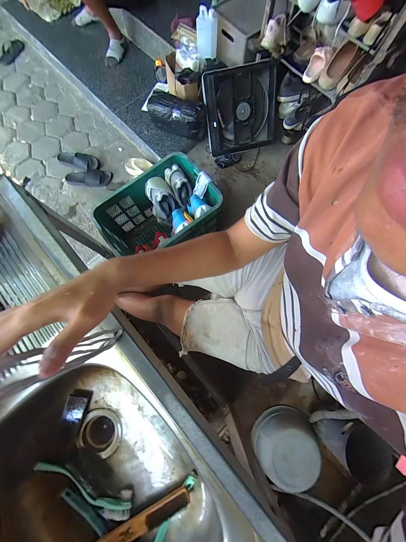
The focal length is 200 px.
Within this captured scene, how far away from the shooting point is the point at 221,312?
0.535 metres

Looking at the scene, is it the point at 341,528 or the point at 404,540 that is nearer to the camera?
the point at 404,540

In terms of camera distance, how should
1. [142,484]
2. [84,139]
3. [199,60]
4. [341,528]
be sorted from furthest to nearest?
[84,139] → [199,60] → [341,528] → [142,484]

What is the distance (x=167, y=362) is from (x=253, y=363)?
2.307ft

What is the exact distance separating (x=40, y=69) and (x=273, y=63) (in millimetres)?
1824

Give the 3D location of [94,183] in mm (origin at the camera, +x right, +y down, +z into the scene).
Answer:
(-719, -579, 1315)

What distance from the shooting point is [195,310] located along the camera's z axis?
578 millimetres

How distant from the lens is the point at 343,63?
33.94 inches

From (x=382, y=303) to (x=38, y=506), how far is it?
0.728 metres

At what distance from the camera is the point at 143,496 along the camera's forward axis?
1.509ft

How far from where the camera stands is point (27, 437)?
463mm

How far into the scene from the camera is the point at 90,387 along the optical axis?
0.505m

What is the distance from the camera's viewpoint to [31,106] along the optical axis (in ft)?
4.991

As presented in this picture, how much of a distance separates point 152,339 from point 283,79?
154.4cm

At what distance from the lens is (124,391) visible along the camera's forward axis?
0.508 m

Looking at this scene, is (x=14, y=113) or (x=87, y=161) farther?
(x=14, y=113)

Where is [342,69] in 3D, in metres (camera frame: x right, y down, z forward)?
(0.612, -0.885, 0.872)

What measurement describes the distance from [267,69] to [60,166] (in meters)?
1.370

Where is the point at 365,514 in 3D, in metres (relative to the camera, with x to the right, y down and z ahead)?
(0.705, 1.054, 0.859)

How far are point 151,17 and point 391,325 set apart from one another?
259.3 centimetres

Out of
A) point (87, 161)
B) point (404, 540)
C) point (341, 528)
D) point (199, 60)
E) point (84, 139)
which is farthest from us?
point (84, 139)

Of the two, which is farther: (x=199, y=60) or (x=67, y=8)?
(x=67, y=8)

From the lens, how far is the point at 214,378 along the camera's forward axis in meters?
0.955
